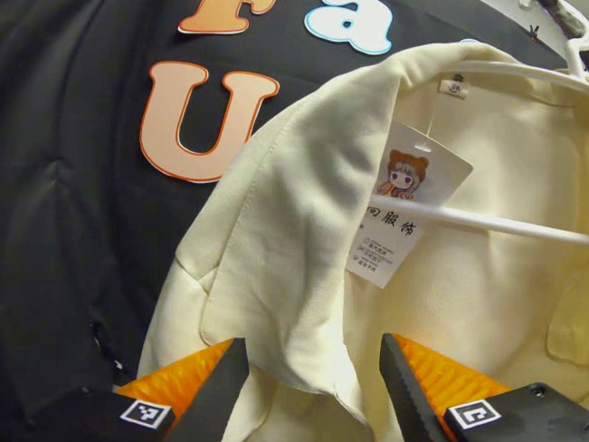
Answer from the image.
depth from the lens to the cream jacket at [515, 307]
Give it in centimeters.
14.1 cm
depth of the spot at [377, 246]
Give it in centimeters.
16.6 cm
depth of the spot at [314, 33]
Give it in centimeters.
60.3 cm
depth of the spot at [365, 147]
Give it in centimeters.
12.3 cm
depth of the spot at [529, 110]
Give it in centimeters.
12.0 cm
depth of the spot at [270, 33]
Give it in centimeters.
59.1 cm
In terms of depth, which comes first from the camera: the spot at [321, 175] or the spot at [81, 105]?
the spot at [321, 175]
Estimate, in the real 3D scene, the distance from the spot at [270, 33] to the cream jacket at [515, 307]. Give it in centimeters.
78.4 cm
